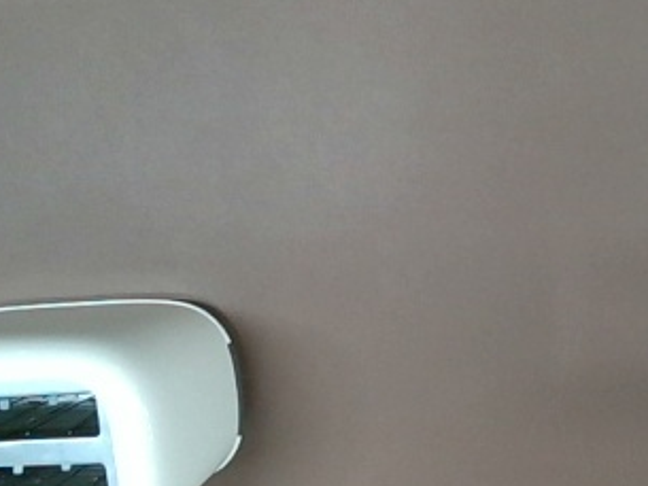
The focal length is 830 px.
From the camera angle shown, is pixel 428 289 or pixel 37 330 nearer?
pixel 37 330

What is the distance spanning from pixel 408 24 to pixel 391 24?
1.2cm

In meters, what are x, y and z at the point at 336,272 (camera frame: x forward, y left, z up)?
(0.601, -0.011, -0.022)

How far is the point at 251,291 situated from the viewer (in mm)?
614

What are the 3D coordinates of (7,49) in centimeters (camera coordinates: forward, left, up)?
(63.8, 21.9, 13.4)

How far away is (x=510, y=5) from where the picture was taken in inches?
22.34

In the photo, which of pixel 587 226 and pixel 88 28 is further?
pixel 88 28

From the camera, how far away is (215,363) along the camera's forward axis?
0.58m

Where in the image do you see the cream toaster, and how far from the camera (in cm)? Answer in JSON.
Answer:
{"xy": [24, 431], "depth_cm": 50.3}

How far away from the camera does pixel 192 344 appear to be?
562 millimetres

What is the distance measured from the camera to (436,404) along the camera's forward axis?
0.59 metres

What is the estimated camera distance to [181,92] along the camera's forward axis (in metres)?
0.62

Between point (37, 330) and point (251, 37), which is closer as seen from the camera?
point (37, 330)

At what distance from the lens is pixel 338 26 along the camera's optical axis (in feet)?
1.94

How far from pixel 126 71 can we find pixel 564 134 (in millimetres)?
311

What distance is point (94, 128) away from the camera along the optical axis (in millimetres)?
630

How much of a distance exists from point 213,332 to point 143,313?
4.9cm

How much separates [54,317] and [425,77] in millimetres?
299
